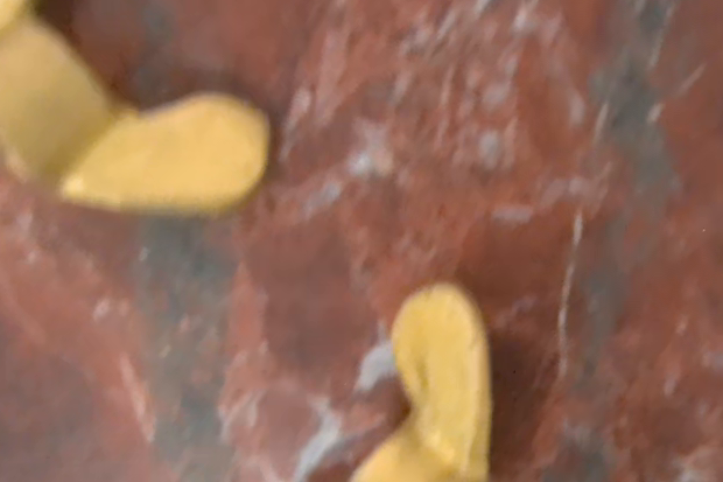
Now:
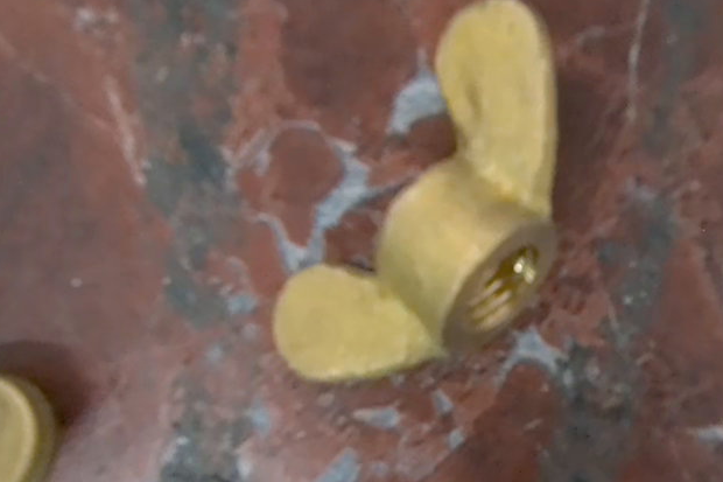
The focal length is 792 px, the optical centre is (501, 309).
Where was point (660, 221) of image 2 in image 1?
[596, 452]
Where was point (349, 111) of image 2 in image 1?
[322, 373]
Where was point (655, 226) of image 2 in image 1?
[592, 457]
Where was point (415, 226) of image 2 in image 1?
out of view
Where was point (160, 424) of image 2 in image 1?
out of view
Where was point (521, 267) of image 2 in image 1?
out of view
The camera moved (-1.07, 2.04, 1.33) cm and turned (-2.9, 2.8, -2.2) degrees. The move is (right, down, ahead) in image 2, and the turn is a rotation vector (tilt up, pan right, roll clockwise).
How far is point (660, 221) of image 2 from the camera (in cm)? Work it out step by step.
Same point in image 1: (596, 452)
Lens distortion: small, but non-square pixels can throw off triangulation
Depth by eye ≈ 8.4 cm
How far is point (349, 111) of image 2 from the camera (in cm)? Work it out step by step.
Same point in image 1: (322, 373)
Lens distortion: small, but non-square pixels can throw off triangulation
Depth by eye ≈ 8.1 cm
